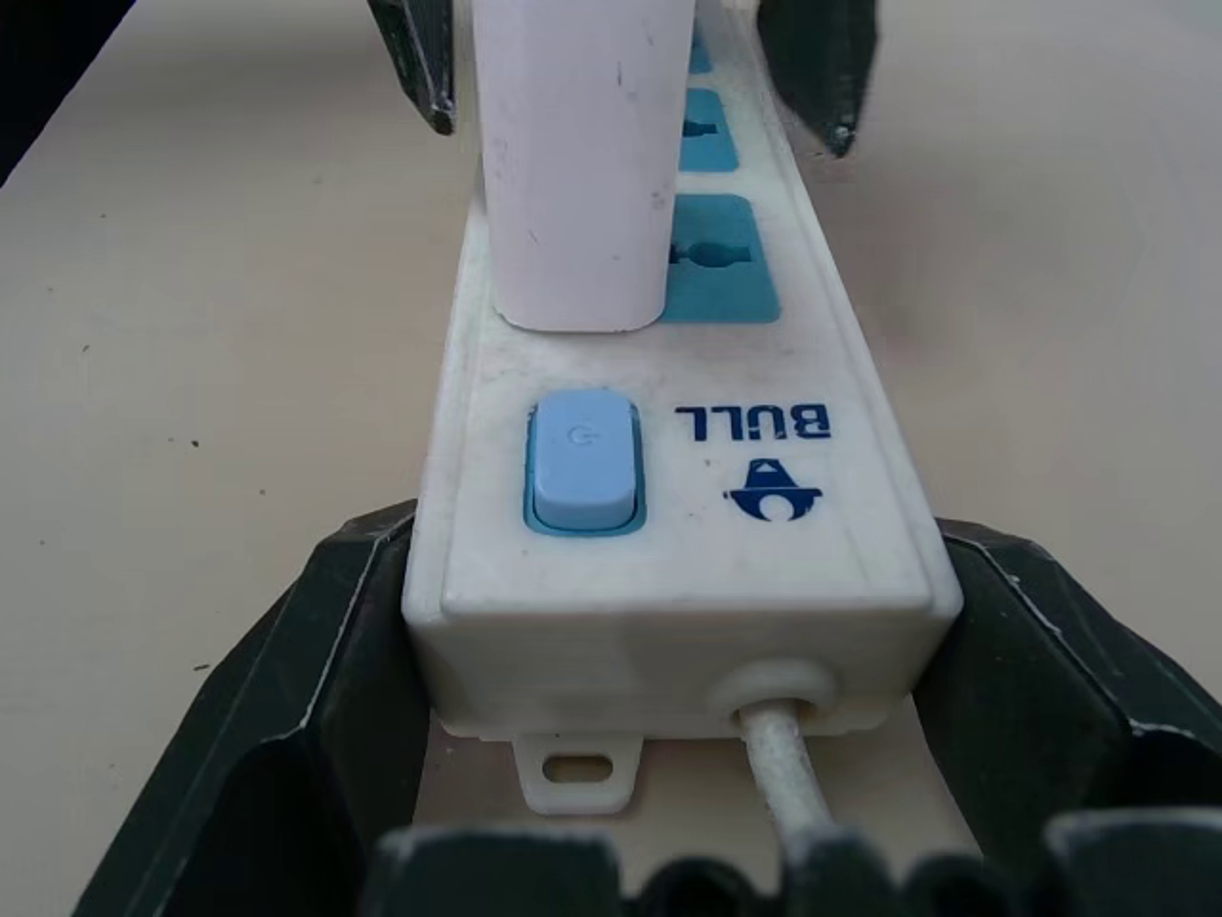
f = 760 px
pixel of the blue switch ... (583,459)
